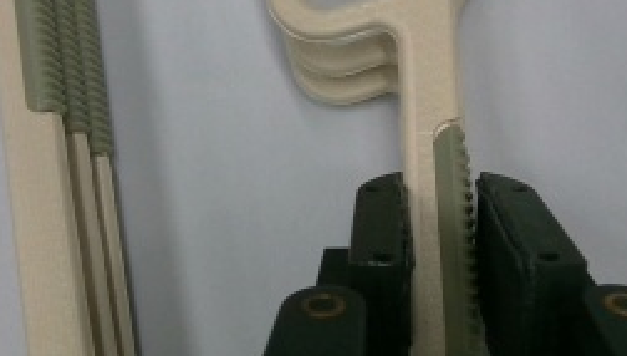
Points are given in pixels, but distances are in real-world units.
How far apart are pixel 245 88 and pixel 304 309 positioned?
76 millimetres

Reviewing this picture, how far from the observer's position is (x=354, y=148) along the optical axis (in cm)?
12.0

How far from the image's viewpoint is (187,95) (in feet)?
0.430

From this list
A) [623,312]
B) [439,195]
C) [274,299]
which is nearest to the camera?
[623,312]

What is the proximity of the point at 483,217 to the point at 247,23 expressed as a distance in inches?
3.13

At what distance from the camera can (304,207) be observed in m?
0.119

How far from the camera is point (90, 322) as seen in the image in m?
0.094

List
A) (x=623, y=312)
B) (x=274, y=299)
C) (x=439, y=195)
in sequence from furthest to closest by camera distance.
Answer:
1. (x=274, y=299)
2. (x=439, y=195)
3. (x=623, y=312)

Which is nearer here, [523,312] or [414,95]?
[523,312]

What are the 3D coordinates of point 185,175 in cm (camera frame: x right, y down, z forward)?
(-2.8, -0.1, 12.6)

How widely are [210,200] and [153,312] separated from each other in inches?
1.03

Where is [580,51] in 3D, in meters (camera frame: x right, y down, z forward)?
(0.060, -0.029, 0.115)

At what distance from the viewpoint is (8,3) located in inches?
4.12

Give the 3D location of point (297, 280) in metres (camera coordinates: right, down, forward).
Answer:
(-0.003, 0.021, 0.115)

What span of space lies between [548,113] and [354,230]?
0.063 metres

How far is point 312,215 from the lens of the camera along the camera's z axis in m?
0.118

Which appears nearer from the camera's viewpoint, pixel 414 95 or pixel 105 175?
pixel 414 95

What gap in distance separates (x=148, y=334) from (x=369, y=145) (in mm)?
61

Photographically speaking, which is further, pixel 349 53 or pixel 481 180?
pixel 349 53

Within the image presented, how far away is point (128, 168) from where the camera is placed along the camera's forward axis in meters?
0.129

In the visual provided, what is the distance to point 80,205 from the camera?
0.327ft

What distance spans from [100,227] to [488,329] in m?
0.073

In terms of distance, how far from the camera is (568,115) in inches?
4.41
